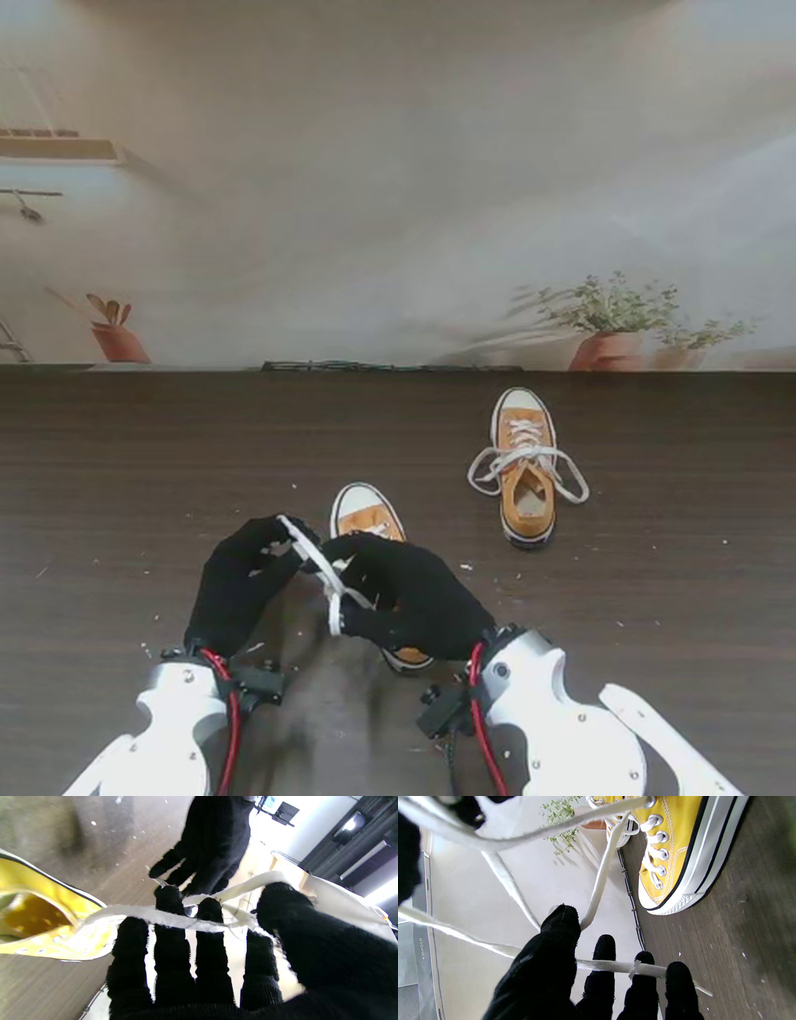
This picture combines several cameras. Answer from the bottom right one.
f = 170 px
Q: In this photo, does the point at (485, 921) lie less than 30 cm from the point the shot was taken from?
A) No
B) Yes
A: A) No
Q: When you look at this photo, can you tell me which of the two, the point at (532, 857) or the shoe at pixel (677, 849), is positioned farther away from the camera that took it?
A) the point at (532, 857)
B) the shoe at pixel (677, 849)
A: A) the point at (532, 857)
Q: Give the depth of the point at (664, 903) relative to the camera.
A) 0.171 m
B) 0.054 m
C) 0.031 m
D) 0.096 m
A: A) 0.171 m
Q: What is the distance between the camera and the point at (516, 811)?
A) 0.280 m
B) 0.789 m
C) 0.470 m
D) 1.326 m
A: C) 0.470 m
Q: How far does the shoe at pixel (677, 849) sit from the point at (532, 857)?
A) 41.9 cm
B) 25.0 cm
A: A) 41.9 cm
